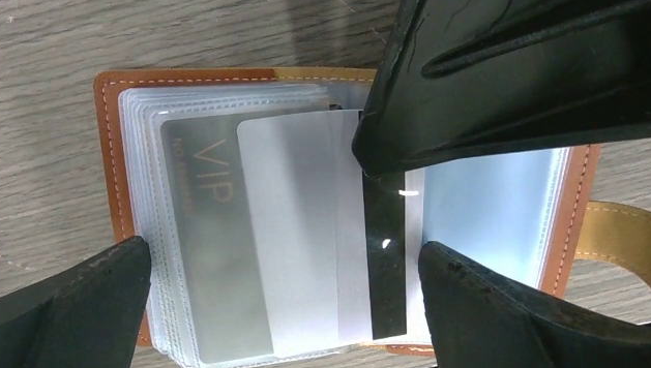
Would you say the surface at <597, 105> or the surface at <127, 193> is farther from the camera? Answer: The surface at <127, 193>.
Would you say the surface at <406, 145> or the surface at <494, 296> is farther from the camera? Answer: The surface at <406, 145>.
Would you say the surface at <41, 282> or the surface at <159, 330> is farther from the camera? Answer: The surface at <159, 330>.
